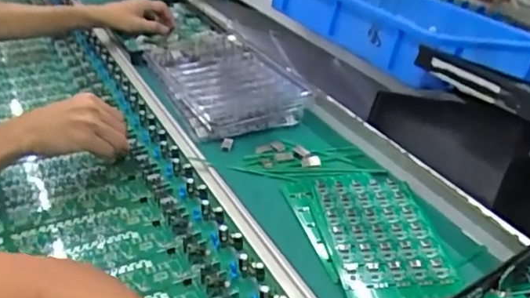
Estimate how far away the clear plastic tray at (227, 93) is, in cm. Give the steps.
Edge pixels: (166, 91), (308, 91)
Real span ≈ 22.0 cm
Span in pixels = 308 - 166 = 142 px
Focal length ≈ 540 px
Distance from the camera = focal length · real span / span in pixels = 540 · 22.0 / 142 = 83.7 cm
